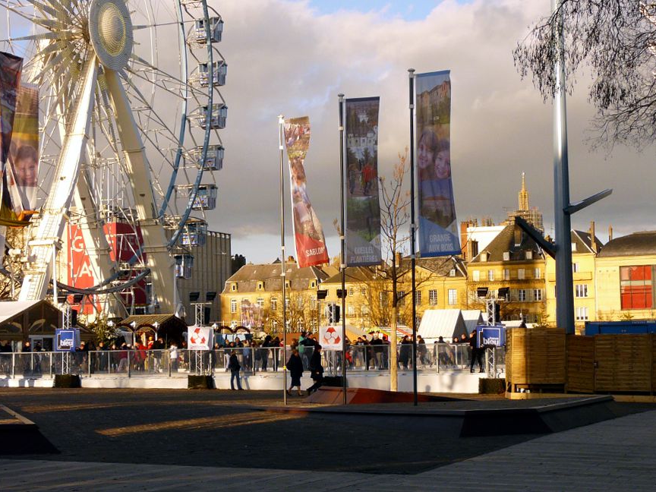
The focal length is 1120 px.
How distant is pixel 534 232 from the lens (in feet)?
104

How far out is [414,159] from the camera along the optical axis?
2637 cm

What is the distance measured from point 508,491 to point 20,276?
58.1 m

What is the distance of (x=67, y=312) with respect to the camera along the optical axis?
158 feet

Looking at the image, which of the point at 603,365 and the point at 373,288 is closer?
the point at 603,365

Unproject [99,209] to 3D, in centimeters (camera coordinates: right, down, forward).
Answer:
(-1322, -208, 6478)

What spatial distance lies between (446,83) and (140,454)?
1227 centimetres

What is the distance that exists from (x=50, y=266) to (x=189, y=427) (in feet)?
118

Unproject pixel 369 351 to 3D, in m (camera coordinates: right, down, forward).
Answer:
(1.48, 3.76, 40.21)

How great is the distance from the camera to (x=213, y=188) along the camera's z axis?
220 feet

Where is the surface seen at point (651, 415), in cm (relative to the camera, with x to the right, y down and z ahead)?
(717, 377, 2506)

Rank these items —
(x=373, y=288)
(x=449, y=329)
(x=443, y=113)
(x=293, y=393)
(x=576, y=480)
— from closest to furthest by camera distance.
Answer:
1. (x=576, y=480)
2. (x=443, y=113)
3. (x=293, y=393)
4. (x=449, y=329)
5. (x=373, y=288)

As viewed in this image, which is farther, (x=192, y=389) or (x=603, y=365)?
(x=192, y=389)

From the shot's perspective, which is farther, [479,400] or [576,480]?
[479,400]

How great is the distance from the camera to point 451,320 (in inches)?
2172

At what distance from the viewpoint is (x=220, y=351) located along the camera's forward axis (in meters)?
42.6

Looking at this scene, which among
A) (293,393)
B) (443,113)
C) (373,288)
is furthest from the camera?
(373,288)

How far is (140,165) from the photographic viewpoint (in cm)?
5960

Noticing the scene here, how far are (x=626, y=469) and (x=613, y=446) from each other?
3237 millimetres

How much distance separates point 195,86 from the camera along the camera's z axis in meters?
62.9

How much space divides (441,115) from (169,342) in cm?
3478

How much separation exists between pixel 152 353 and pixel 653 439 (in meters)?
27.3

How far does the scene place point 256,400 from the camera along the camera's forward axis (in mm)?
33195
